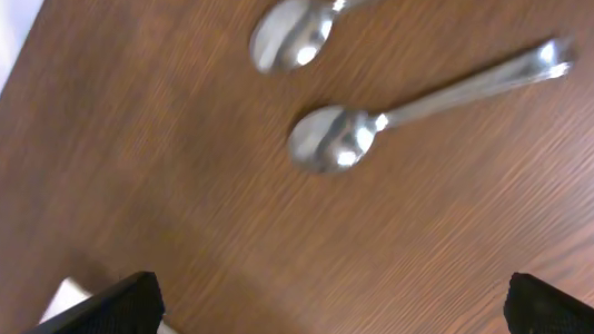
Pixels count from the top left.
What's the straight-line gap from fingertip to the spoon at [330, 138]? 159 millimeters
